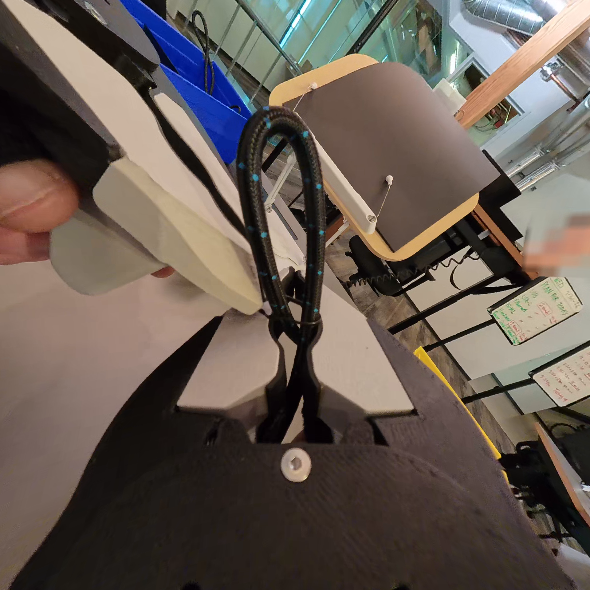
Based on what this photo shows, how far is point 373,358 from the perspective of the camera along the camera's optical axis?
0.258 ft

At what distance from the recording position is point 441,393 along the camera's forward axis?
6.8 cm

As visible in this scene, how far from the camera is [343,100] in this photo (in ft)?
1.325

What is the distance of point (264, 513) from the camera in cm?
4.3

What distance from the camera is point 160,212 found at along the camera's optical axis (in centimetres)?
6.3

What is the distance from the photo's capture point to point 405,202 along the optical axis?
1.264 ft

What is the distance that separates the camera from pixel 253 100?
4.147m

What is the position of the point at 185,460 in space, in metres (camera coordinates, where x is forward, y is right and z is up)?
(0.050, -0.022, -0.033)

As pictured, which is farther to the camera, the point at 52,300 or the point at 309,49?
the point at 309,49

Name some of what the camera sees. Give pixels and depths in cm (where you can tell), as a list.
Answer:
- blue bin (204, 96): 38.5 cm
- folded black braided HDMI cable (281, 191)

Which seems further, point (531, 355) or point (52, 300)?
point (531, 355)

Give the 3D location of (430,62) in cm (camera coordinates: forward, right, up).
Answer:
(408.5, 222.9, 383.1)

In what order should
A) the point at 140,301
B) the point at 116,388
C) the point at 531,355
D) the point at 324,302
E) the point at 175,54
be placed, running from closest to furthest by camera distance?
the point at 324,302 → the point at 116,388 → the point at 140,301 → the point at 175,54 → the point at 531,355

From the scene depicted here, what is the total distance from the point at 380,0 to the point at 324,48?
1.090 m

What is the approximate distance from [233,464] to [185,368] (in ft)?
0.111

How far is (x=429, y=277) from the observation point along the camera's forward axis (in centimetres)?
172.4

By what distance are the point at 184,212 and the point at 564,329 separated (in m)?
5.091

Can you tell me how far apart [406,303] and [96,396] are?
4.496 m
